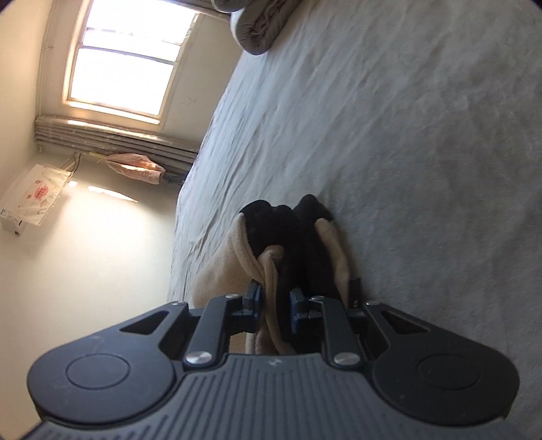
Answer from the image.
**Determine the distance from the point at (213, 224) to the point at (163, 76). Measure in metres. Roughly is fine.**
about 2.42 m

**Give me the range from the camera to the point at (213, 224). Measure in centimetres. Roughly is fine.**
about 63 cm

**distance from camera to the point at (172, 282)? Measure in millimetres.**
about 1285 mm

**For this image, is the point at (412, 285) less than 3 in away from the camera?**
no

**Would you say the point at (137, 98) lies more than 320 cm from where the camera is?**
no

